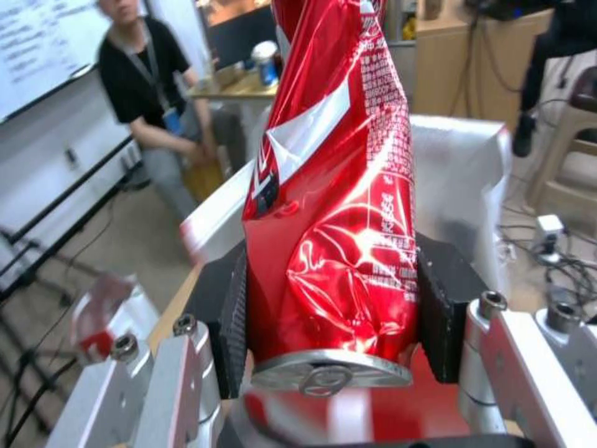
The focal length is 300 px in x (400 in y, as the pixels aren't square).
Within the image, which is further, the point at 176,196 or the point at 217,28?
the point at 176,196

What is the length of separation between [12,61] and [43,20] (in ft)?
0.864

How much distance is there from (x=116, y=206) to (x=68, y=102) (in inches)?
25.17

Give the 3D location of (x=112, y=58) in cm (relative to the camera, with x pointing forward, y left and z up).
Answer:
(144.9, 91.4, 62.5)

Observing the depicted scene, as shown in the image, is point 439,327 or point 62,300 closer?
point 439,327

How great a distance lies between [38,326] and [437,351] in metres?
2.399

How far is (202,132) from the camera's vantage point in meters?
1.744

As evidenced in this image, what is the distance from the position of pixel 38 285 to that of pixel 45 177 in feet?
1.843

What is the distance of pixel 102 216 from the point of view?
92.98 inches

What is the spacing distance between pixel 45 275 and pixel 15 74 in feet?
3.268

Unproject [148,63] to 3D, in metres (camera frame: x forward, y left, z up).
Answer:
(1.556, 0.787, 0.652)

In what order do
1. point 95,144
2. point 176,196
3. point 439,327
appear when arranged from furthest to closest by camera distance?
point 95,144, point 176,196, point 439,327

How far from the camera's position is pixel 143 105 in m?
1.574

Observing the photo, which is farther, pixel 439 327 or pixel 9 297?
pixel 9 297

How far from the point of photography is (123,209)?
2364 mm

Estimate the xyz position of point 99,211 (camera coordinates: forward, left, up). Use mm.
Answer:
(2405, 1616, 109)

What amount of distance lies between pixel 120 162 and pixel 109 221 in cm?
45.3

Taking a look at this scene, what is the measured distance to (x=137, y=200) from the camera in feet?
7.874

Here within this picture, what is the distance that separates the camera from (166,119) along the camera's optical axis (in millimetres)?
1662

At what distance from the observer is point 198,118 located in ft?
5.729

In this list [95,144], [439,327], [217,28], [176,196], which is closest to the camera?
[439,327]

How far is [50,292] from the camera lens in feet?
6.509

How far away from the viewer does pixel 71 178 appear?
7.261ft
